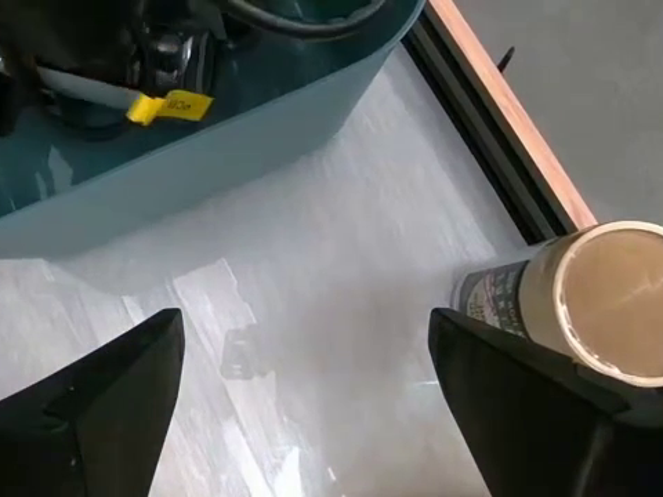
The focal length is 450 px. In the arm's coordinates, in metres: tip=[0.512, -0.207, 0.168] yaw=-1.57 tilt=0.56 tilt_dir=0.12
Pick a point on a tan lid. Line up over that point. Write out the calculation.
Tan lid: pixel (613, 318)
Going straight down, the gripper lands at: (308, 333)
Gap right in the picture ~ 0.111 m
Gap up in the picture ~ 0.005 m
Picture right, in the arm's axes = (cos(yaw), sin(yaw)) = (cos(-1.57), sin(-1.57)) = (0.001, -1.000)
Picture up, in the arm's axes = (-sin(yaw), cos(yaw)) = (1.000, 0.001)
Move = gap right * picture right + gap up * picture up = 0.111 * (0.001, -1.000) + 0.005 * (1.000, 0.001) = (0.005, -0.111) m
Target = tip + move = (0.512, -0.207) + (0.005, -0.111) = (0.517, -0.318) m
Distance to move = sqrt(0.005**2 + (-0.111)**2) = 0.111 m
Lined up to begin with (within 0.02 m)? 0.111 >= 0.02, so no
